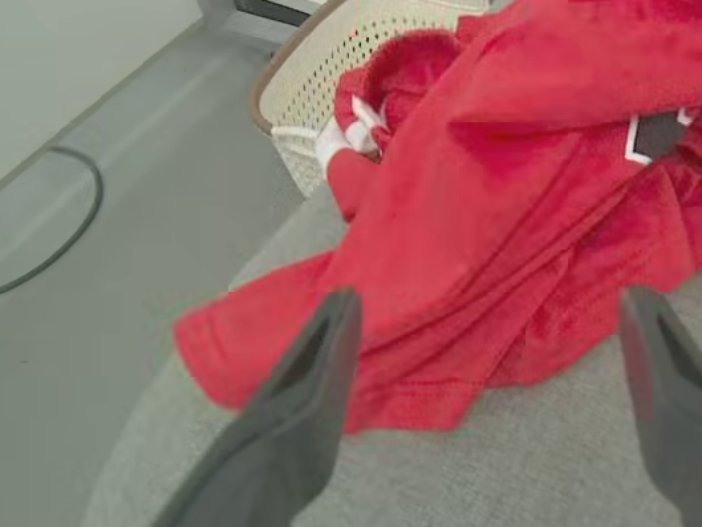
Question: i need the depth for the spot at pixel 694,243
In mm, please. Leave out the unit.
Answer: 234

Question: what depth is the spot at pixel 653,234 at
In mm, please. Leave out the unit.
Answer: 219

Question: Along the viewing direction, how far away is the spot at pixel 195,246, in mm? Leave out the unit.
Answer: 963

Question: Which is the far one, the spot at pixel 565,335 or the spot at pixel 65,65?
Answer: spot at pixel 65,65

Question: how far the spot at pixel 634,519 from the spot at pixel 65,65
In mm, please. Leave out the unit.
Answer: 882

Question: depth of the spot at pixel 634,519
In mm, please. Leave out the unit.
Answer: 199

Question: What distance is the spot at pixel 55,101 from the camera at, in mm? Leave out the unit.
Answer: 898

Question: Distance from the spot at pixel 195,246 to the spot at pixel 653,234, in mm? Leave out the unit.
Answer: 809

